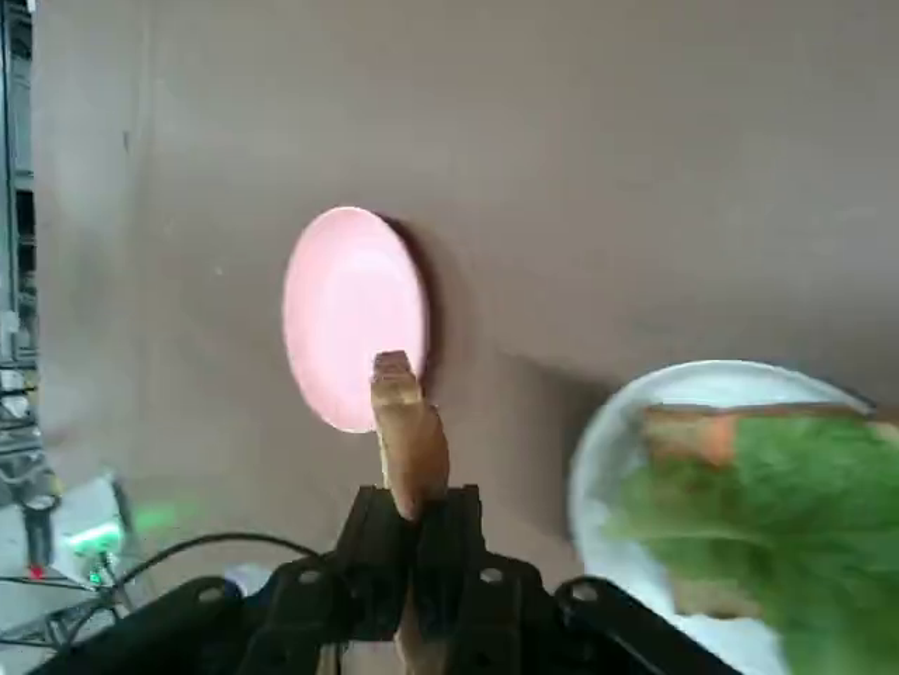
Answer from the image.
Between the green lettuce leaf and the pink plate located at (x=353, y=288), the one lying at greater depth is the pink plate.
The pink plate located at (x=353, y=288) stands 0.025m high.
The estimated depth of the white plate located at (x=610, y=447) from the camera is 0.325m.
